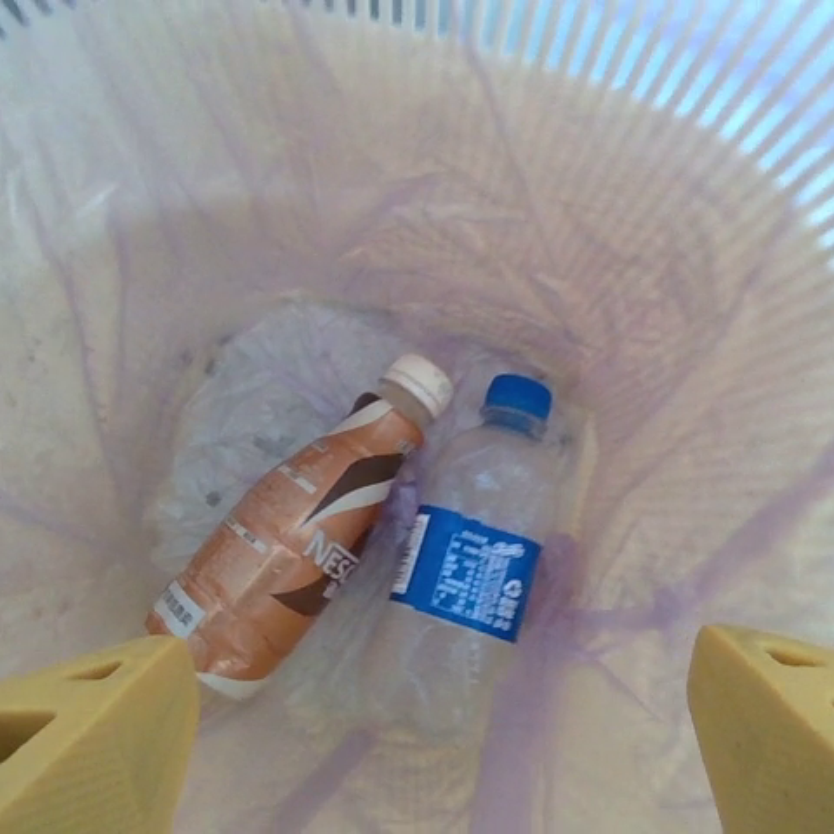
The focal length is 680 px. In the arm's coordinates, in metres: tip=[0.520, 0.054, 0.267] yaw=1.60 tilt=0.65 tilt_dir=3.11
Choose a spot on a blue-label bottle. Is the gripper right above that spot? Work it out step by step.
Blue-label bottle: pixel (471, 556)
Going straight down, the gripper lands at: (414, 584)
Error right in the picture ≈ 0.022 m
Error up in the picture ≈ 0.011 m
Picture right, in the arm's axes = (cos(yaw), sin(yaw)) = (cos(1.60), sin(1.60)) = (-0.029, 1.000)
Picture up, in the arm's axes = (-sin(yaw), cos(yaw)) = (-1.000, -0.029)
Move = error right · picture right + error up · picture up = 0.022 · (-0.029, 1.000) + 0.011 · (-1.000, -0.029) = (-0.012, 0.022) m
Target = tip + move = (0.520, 0.054) + (-0.012, 0.022) = (0.508, 0.076) m
Length of the move = √((-0.012)² + 0.022²) = 0.025 m
Lined up (within 0.02 m)? 0.025 ≥ 0.02, so no
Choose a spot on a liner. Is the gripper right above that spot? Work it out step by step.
Liner: pixel (664, 261)
Going straight down, the gripper lands at: (414, 584)
Error right in the picture ≈ 0.072 m
Error up in the picture ≈ 0.099 m
Picture right, in the arm's axes = (cos(yaw), sin(yaw)) = (cos(1.60), sin(1.60)) = (-0.029, 1.000)
Picture up, in the arm's axes = (-sin(yaw), cos(yaw)) = (-1.000, -0.029)
Move = error right · picture right + error up · picture up = 0.072 · (-0.029, 1.000) + 0.099 · (-1.000, -0.029) = (-0.101, 0.069) m
Target = tip + move = (0.520, 0.054) + (-0.101, 0.069) = (0.419, 0.123) m
Length of the move = √((-0.101)² + 0.069²) = 0.122 m
Lined up (within 0.02 m)? 0.122 ≥ 0.02, so no
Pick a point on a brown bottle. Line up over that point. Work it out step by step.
Brown bottle: pixel (301, 541)
Going straight down, the gripper lands at: (414, 584)
Error right in the picture ≈ -0.047 m
Error up in the picture ≈ 0.017 m
Picture right, in the arm's axes = (cos(yaw), sin(yaw)) = (cos(1.60), sin(1.60)) = (-0.029, 1.000)
Picture up, in the arm's axes = (-sin(yaw), cos(yaw)) = (-1.000, -0.029)
Move = error right · picture right + error up · picture up = -0.047 · (-0.029, 1.000) + 0.017 · (-1.000, -0.029) = (-0.016, -0.047) m
Target = tip + move = (0.520, 0.054) + (-0.016, -0.047) = (0.504, 0.007) m
Length of the move = √((-0.016)² + (-0.047)²) = 0.050 m
Lined up already (within 0.02 m)? 0.050 ≥ 0.02, so no
